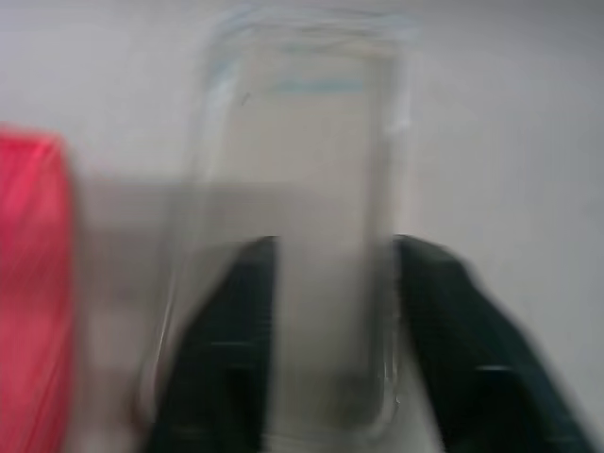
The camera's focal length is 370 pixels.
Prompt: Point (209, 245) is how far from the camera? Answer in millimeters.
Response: 100 mm

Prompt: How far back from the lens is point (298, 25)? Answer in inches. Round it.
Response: 5 in

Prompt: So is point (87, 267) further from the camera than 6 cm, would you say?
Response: yes

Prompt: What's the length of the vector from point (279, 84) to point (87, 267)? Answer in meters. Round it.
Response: 0.08 m

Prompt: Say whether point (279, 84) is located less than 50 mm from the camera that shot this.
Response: no

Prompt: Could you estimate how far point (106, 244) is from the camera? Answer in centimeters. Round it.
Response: 10 cm

